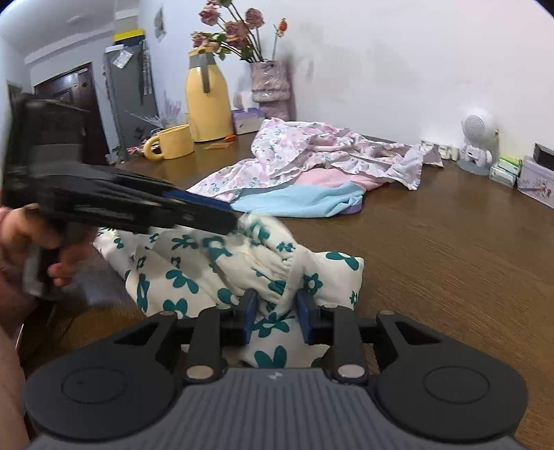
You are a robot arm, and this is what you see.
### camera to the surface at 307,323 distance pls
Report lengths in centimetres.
It's 9.7 cm away.

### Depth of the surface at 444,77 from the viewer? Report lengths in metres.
That's 0.403 m.

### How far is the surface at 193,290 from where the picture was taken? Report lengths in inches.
Looks like 5.6 in.

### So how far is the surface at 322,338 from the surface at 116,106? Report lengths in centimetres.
Looks like 326.4 cm.

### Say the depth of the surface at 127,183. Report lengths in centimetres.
The camera is 18.9 cm from the surface at 127,183.

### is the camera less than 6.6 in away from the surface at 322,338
yes

